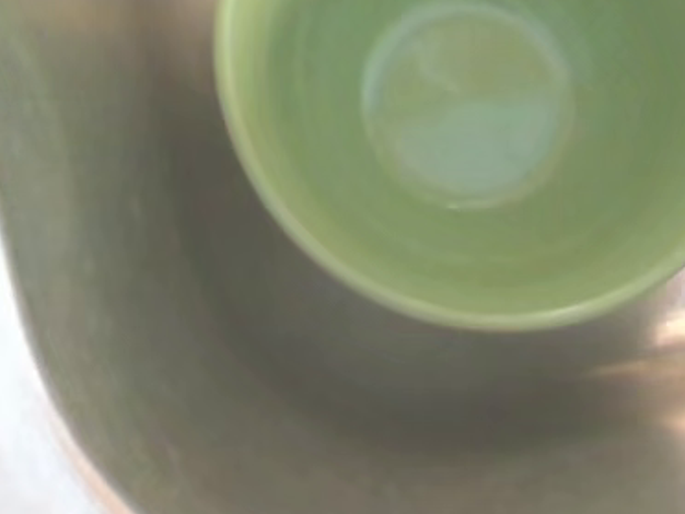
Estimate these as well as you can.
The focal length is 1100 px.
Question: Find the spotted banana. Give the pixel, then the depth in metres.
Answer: There isn't a spotted banana in this view.

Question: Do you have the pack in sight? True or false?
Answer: False.

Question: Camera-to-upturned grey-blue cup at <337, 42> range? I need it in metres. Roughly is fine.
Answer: I can't answer that: there isn't an upturned grey-blue cup in the photo.

Question: Camera-to-spot at pixel <564, 153> range? I need it in metres. Roughly is fine.
Answer: Approx. 0.38 metres.

Question: Point to a pale green bowl, then give the depth in metres.
Answer: <494, 76>, 0.38 metres

Question: Between the spot at pixel <389, 402> and the spot at pixel <104, 166>, what's the distance? I need it in metres. Roughly is fine.
Answer: Approx. 0.15 metres.

